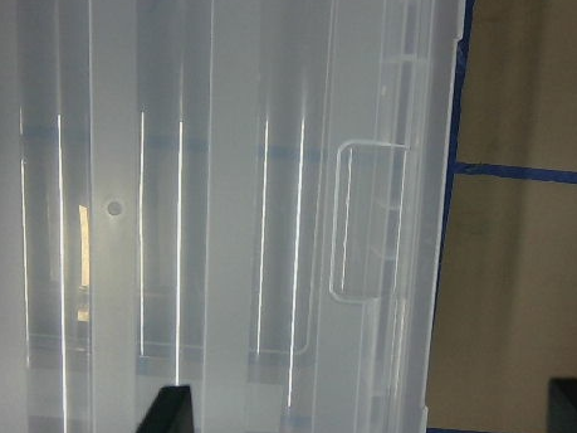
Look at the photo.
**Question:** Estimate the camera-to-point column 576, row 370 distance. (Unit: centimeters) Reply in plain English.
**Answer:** 49.8 cm or so.

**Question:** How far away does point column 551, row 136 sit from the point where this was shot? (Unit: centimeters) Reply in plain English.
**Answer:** 45.7 cm or so.

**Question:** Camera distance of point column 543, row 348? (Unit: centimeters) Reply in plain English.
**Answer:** Around 49.5 cm.

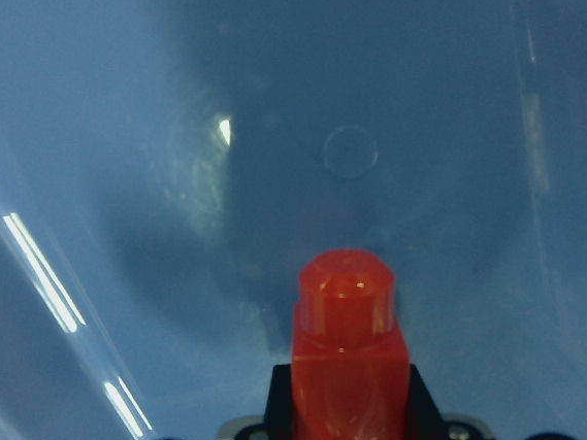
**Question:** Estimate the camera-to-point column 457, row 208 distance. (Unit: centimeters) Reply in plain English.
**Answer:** 16.5 cm or so.

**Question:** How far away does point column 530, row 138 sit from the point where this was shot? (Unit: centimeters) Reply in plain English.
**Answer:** 15.6 cm or so.

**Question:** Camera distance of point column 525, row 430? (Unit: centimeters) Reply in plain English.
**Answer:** Around 20.9 cm.

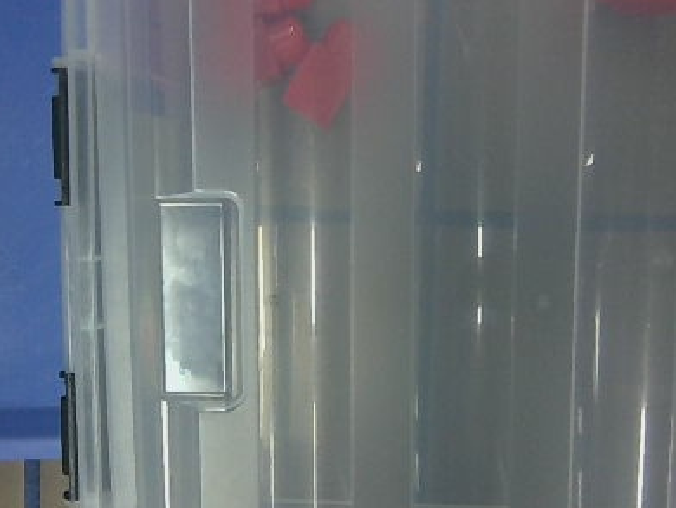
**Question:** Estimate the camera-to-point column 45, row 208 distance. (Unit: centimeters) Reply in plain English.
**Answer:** 48.7 cm or so.

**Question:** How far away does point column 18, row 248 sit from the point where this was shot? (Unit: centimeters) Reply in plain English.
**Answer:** 49.1 cm or so.

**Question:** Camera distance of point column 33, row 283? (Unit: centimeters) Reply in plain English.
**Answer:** Around 49.3 cm.

